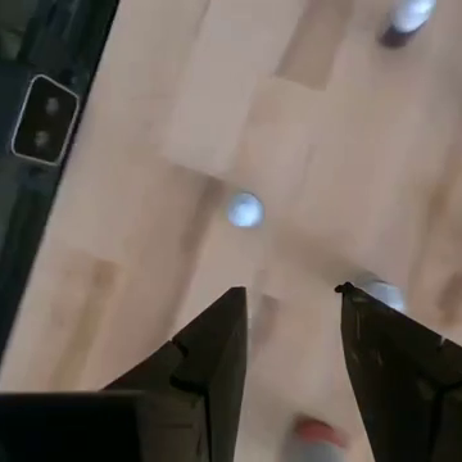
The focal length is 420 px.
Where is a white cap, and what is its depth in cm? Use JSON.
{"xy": [244, 212], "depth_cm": 21.9}
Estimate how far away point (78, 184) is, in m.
0.253
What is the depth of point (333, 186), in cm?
25.0
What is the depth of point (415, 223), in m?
0.250
